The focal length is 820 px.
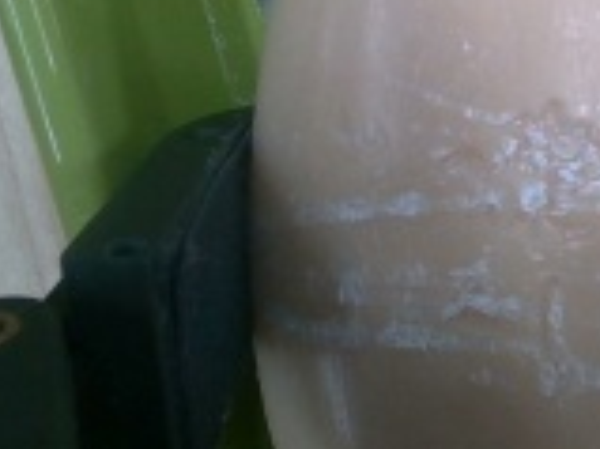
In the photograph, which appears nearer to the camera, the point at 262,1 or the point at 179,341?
the point at 179,341

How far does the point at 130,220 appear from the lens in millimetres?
74

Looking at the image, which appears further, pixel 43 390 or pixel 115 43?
pixel 115 43

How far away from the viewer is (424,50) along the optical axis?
7.5 cm

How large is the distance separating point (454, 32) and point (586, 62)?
13 mm

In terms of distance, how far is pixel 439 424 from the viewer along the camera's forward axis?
0.082 meters

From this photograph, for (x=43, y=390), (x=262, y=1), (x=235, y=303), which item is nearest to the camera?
(x=43, y=390)

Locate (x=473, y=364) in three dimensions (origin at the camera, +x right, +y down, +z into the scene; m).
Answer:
(0.017, 0.013, 0.079)

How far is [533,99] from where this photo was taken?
7.2 cm

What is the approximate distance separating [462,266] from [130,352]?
0.030 meters

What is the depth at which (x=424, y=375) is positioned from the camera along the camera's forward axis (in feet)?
0.266

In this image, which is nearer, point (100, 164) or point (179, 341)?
point (179, 341)

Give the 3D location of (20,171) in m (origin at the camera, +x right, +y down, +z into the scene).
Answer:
(-0.040, -0.008, 0.130)

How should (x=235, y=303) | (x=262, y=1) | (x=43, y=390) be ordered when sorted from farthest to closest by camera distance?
(x=262, y=1), (x=235, y=303), (x=43, y=390)

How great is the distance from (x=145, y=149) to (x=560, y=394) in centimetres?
5.0

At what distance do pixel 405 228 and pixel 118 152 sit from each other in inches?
1.35

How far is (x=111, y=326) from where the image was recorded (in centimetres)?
7.1

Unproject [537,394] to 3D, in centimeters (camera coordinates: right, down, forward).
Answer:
(2.3, 1.6, 7.8)

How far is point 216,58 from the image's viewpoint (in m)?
0.116

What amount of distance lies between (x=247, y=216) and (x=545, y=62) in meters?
0.036

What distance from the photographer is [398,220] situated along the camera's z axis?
0.078 meters

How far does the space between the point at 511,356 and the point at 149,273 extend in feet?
0.112

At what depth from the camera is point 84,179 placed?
9.6 cm
